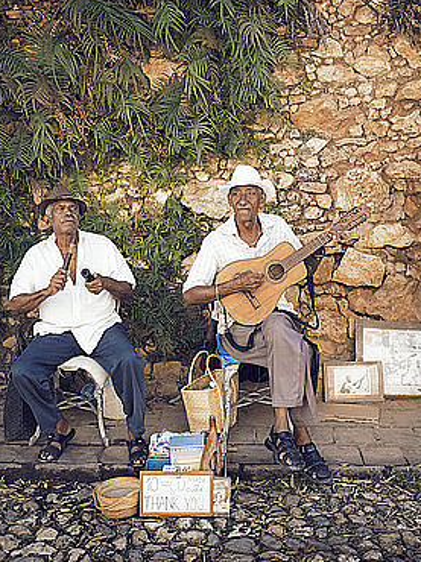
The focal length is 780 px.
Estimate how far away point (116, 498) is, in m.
3.824
